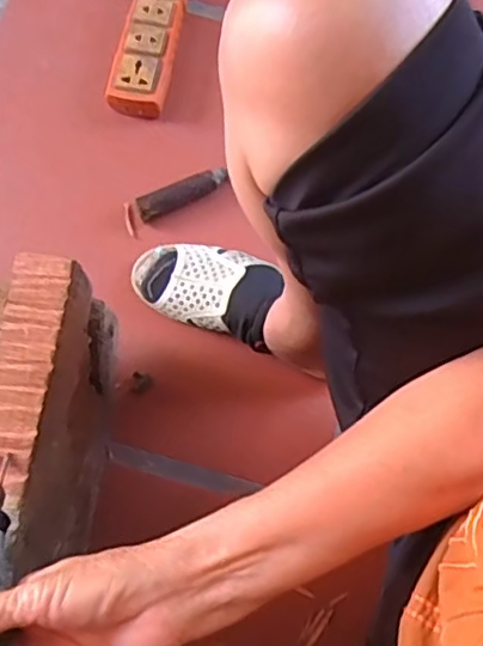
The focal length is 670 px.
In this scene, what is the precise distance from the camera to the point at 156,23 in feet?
2.451

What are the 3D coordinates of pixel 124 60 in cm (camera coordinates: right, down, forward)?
(-13.0, -29.2, 73.4)

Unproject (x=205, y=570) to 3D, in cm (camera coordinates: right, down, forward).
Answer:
(-1.9, 13.2, 36.4)

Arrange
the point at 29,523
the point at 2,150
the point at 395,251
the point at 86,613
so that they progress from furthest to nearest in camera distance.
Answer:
the point at 2,150 → the point at 29,523 → the point at 86,613 → the point at 395,251

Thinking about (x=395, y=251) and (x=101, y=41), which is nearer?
(x=395, y=251)

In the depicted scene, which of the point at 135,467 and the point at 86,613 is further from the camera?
the point at 135,467

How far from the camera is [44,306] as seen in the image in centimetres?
47.6

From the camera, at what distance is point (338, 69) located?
10.24 inches

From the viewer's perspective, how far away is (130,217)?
728mm

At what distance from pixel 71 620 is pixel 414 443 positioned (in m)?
0.201

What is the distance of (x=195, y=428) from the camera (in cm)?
67.0

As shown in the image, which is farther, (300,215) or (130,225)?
(130,225)

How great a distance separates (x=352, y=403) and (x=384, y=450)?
0.205ft

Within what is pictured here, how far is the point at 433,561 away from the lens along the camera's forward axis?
0.367 meters

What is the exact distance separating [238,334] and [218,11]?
0.428 metres

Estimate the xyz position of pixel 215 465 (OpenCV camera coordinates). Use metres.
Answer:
(-0.025, 0.140, 0.662)

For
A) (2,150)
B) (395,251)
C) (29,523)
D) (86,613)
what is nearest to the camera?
(395,251)

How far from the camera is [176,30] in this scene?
29.61 inches

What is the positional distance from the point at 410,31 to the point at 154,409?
0.485 meters

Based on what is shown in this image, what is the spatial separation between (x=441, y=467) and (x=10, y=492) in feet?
0.897

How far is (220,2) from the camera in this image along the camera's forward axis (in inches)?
31.90

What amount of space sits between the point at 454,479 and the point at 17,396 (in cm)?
28.7

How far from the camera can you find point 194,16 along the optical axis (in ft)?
2.652
